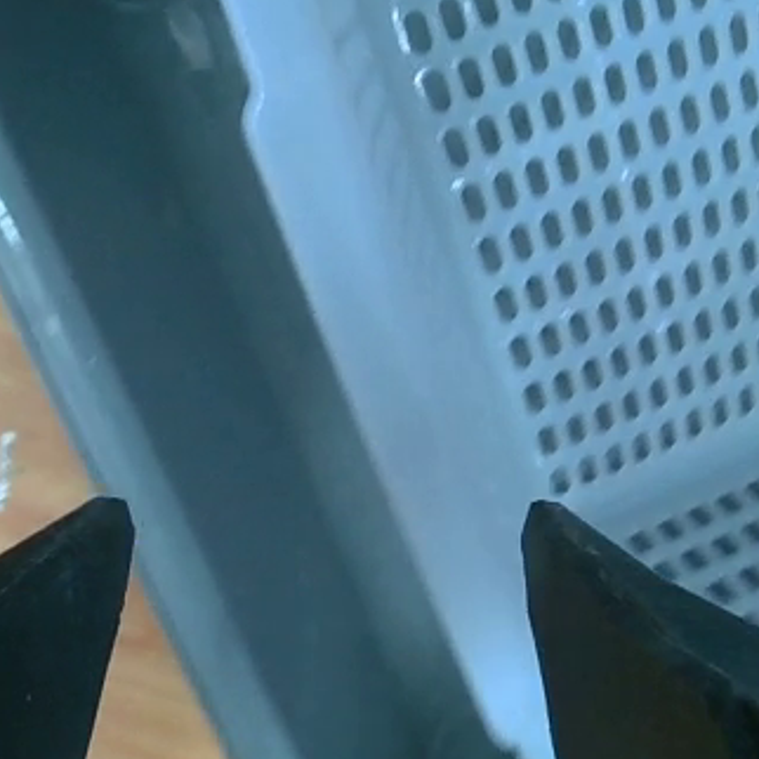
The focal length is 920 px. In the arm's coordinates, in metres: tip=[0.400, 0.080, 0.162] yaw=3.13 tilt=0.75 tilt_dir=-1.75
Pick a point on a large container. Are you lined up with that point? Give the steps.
Large container: pixel (661, 185)
Going straight down, the gripper lands at: (274, 412)
Offset right in the picture ≈ 0.109 m
Offset up in the picture ≈ 0.067 m
Picture right, in the arm's axes = (cos(yaw), sin(yaw)) = (cos(3.13), sin(3.13)) = (-1.000, 0.012)
Picture up, in the arm's axes = (-sin(yaw), cos(yaw)) = (-0.012, -1.000)
Move = offset right × picture right + offset up × picture up = 0.109 × (-1.000, 0.012) + 0.067 × (-0.012, -1.000) = (-0.110, -0.066) m
New position = tip + move = (0.400, 0.080) + (-0.110, -0.066) = (0.290, 0.014) m
Length of the move = √((-0.110)² + (-0.066)²) = 0.128 m
Lined up (within 0.02 m)? 0.128 ≥ 0.02, so no
